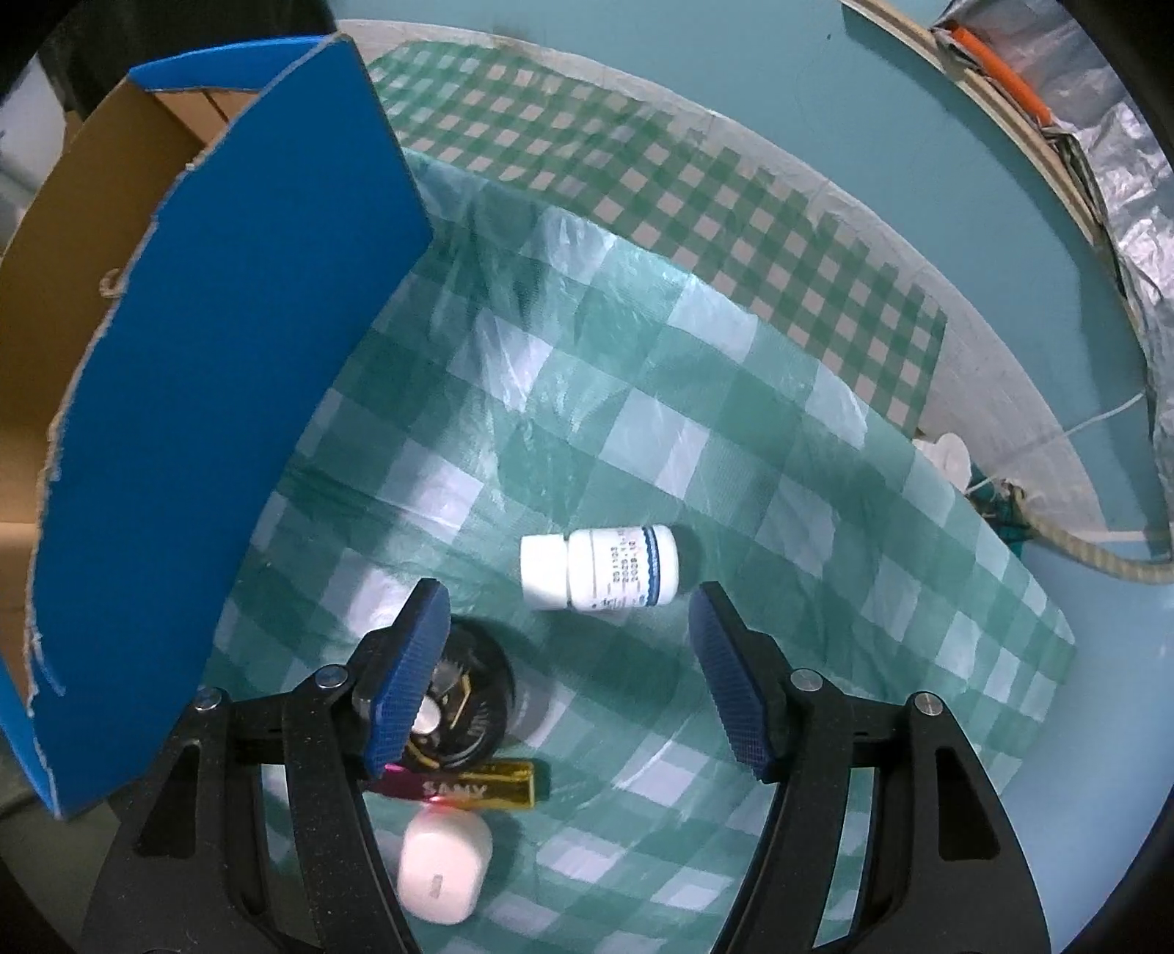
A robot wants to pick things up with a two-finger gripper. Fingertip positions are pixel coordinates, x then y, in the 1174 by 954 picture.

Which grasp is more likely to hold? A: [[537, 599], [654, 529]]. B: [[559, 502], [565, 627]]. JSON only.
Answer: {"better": "B", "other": "too_narrow"}

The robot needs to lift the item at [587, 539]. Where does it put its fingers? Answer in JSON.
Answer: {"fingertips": [[594, 497], [597, 630]]}

